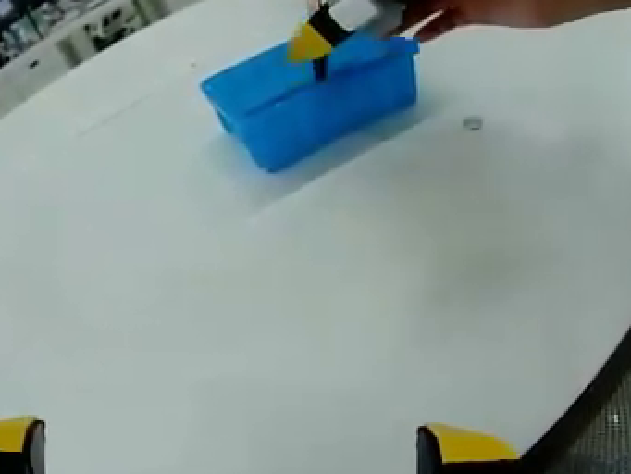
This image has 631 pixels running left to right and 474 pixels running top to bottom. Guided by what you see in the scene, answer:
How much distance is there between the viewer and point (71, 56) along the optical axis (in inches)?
88.42

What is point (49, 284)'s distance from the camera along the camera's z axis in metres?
0.269

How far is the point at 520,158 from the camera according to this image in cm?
25.2

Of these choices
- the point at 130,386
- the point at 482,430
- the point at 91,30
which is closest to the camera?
the point at 482,430

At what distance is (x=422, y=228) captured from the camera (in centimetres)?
23.1

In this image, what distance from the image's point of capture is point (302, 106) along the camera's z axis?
0.884 ft

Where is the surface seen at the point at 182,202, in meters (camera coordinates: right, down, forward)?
(-0.106, -0.028, 0.299)

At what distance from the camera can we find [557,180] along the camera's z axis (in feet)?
0.758

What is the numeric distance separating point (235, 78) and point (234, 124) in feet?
0.331

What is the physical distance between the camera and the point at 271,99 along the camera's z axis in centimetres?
36.3

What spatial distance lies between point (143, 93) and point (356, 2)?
1.340 ft

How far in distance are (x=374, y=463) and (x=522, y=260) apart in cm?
13.3

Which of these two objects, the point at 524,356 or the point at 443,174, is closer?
the point at 524,356

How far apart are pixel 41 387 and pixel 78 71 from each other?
0.866m

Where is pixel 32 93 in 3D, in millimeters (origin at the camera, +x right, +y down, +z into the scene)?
(-1794, -962, 1928)

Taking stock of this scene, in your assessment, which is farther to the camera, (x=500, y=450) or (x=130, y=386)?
(x=130, y=386)

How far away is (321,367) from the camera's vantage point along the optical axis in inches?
7.34

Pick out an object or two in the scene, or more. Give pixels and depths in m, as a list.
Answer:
- loose washer (470, 124): 0.287 m
- container (306, 108): 0.272 m
